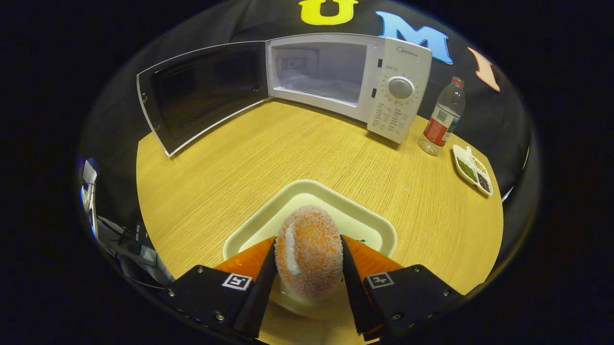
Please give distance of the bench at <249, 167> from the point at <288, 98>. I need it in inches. About 10.7 in.
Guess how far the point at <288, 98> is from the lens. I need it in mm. About 372 mm.
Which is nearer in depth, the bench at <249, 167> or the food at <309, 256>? The food.
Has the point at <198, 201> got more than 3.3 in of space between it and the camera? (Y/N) Y.
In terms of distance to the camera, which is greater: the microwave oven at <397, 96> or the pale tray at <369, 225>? The microwave oven.
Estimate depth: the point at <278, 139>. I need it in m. About 0.278 m.
